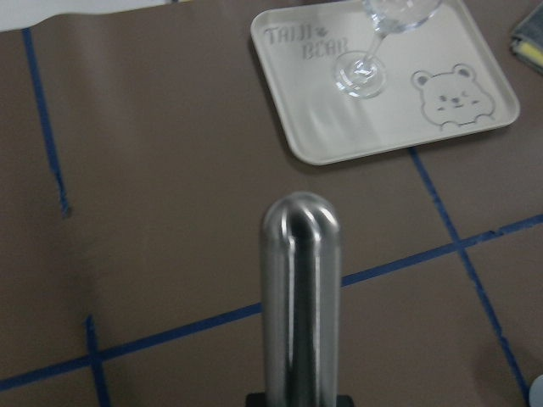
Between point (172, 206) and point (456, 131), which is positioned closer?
point (172, 206)

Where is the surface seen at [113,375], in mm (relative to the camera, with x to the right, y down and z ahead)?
(-148, 158, 368)

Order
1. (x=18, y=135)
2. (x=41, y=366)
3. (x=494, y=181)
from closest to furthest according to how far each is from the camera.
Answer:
(x=41, y=366)
(x=18, y=135)
(x=494, y=181)

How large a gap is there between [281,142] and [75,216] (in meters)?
0.23

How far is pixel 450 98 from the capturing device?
473mm

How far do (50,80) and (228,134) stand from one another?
0.21 meters

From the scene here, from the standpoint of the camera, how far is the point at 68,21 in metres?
0.46

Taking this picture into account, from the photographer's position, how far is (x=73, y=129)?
0.43m

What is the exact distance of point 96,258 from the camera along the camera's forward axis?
394 mm

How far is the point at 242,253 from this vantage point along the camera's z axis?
0.41 meters

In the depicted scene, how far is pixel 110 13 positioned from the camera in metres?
0.46

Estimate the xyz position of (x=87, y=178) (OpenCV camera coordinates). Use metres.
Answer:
(-0.193, -0.029, 0.413)

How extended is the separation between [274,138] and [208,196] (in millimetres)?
99

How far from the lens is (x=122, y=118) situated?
434 millimetres

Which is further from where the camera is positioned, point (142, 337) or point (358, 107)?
point (358, 107)

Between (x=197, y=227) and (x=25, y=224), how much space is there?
0.564ft

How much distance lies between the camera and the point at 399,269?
16.32 inches

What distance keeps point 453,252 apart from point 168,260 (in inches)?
11.84

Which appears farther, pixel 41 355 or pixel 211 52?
pixel 211 52

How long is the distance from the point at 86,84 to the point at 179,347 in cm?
30.2

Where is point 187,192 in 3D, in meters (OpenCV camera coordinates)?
(-0.089, -0.015, 0.418)

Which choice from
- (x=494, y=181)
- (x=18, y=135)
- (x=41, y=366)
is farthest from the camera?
(x=494, y=181)

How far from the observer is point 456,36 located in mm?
498
